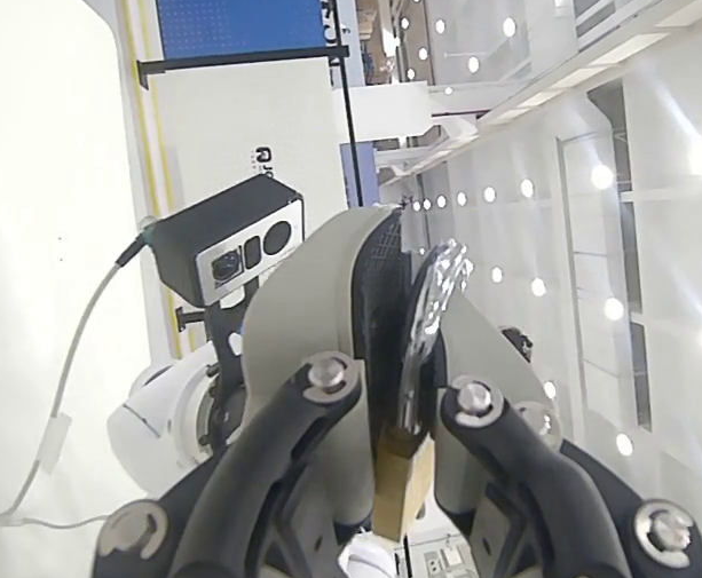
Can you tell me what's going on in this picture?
A robot gripper holds a shiny, tan-ended object in a bright indoor space, with a boxy black camera-like device beside it.

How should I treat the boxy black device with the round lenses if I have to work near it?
Avoid bumping it or touching its lenses.

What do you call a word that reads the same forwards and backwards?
A palindrome

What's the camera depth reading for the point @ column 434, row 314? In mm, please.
128

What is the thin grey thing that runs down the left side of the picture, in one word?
Cable

